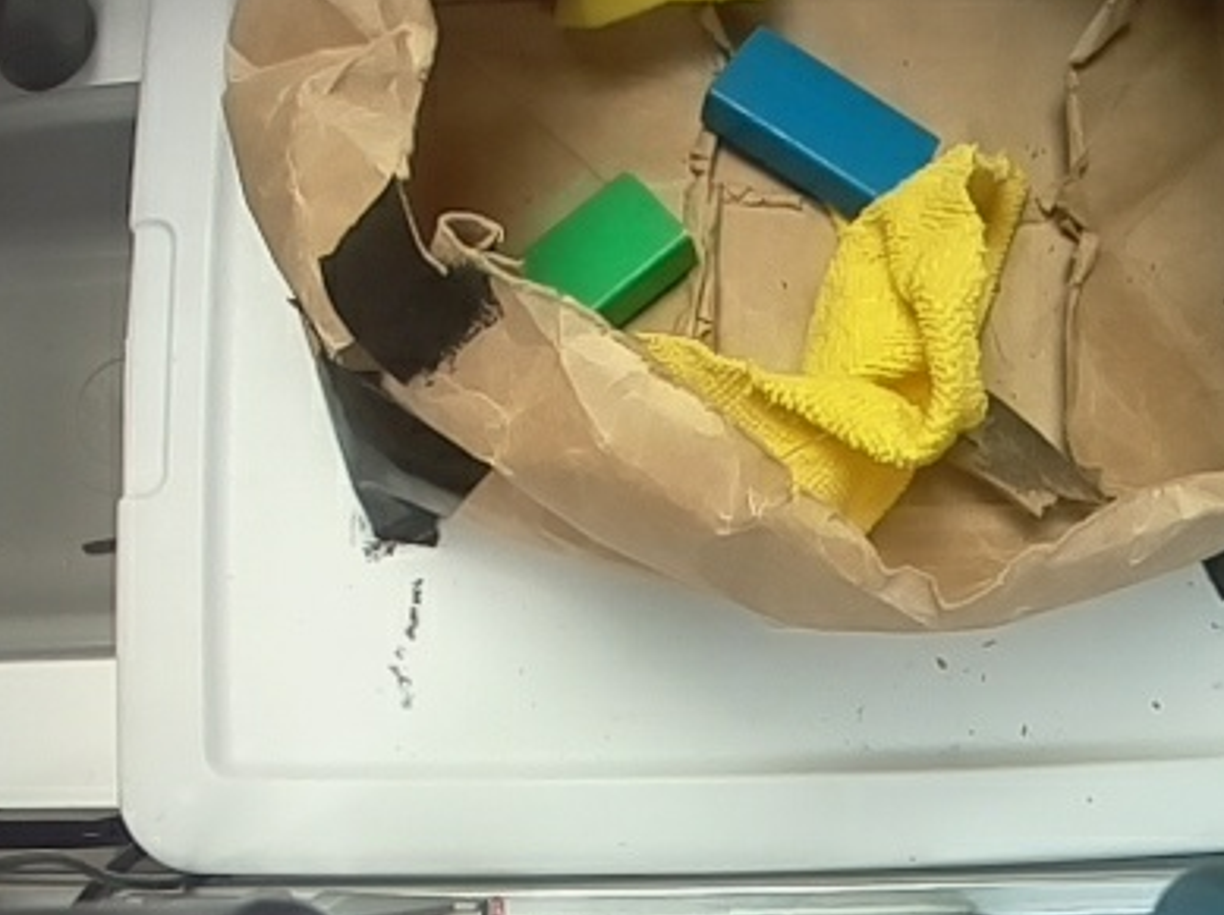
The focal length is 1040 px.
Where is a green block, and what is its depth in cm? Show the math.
Pixel: (621, 253)
Edge pixels: (573, 211), (647, 304)
Apparent size = √((647 − 573)² + (304 − 211)²) = 119 px
Real size ≈ 3.3 cm
Distance = focal length × real size / apparent size = 1040 × 3.3 / 119 = 28.8 cm
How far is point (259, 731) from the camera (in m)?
0.291
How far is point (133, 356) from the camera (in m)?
0.298
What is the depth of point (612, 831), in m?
0.285
